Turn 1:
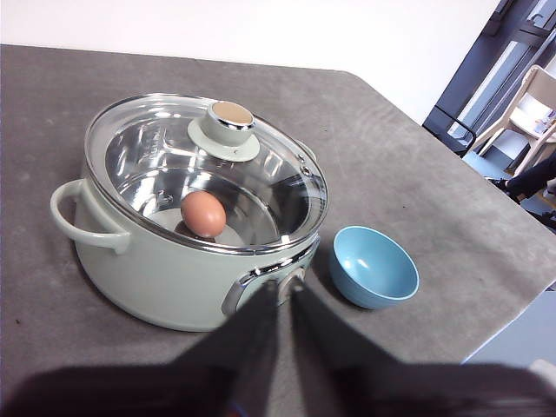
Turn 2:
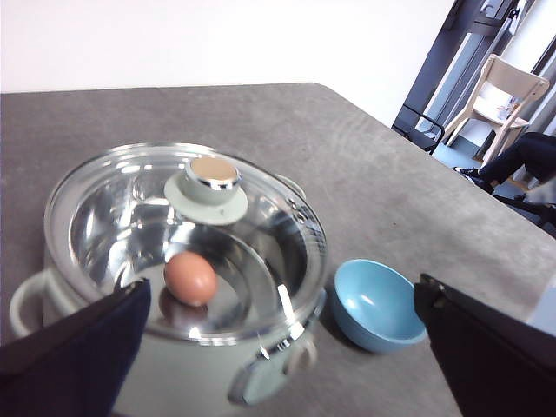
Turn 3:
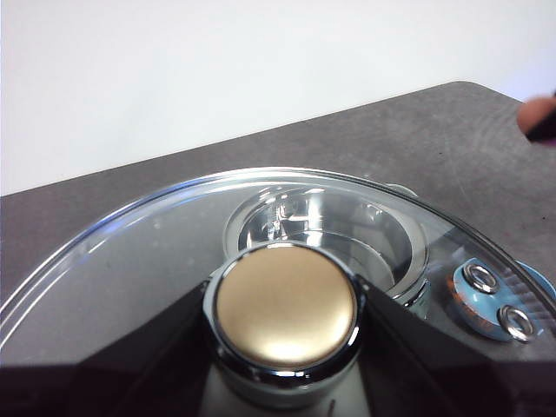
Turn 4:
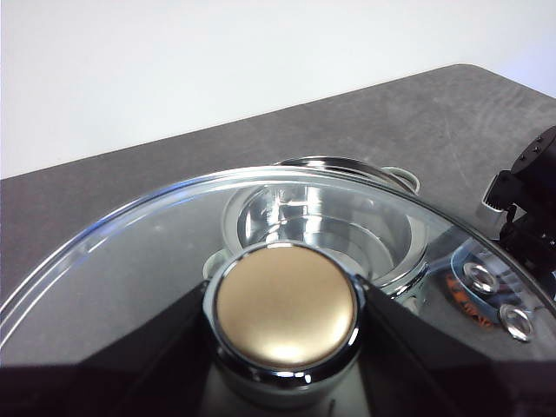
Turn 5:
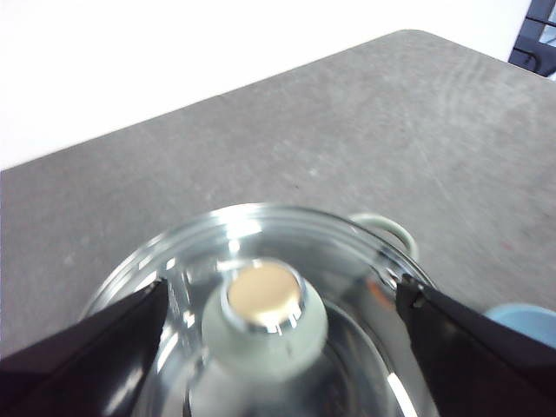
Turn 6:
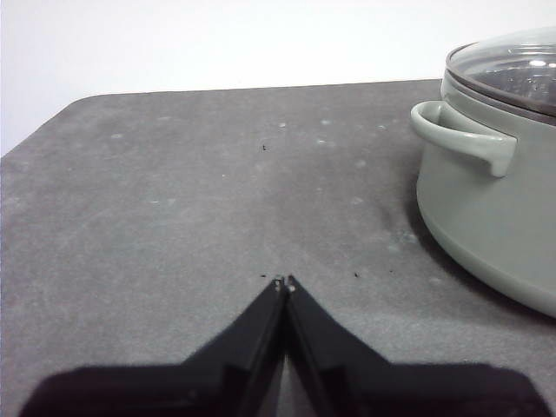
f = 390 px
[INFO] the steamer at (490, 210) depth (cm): 24.6
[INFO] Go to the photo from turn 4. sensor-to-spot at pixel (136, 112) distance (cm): 81.2
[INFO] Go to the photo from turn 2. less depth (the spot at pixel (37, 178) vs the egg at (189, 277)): egg at (189, 277)
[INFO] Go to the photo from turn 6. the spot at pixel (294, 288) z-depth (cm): 11.9
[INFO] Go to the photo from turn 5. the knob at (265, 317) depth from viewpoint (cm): 19.9
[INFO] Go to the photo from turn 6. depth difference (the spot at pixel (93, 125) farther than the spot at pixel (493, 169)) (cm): 38.0
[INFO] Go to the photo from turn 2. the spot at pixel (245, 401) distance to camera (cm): 31.6
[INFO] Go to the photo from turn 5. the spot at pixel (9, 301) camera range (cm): 43.1
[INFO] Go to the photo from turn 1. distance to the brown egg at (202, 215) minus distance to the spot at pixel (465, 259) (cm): -26.2
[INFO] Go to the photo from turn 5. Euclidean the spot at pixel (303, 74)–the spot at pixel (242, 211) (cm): 53.1
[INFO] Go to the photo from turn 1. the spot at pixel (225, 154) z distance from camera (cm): 35.6
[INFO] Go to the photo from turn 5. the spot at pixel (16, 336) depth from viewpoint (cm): 40.2
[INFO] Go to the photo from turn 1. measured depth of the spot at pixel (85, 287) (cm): 39.8
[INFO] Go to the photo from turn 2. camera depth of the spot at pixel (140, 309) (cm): 12.1
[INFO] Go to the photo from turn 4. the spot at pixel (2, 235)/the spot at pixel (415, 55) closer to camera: spot at pixel (2, 235)
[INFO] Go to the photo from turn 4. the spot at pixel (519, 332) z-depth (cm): 20.8
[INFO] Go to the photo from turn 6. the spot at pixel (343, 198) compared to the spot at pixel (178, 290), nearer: spot at pixel (178, 290)
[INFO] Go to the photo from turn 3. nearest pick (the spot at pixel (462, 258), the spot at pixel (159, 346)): spot at pixel (159, 346)
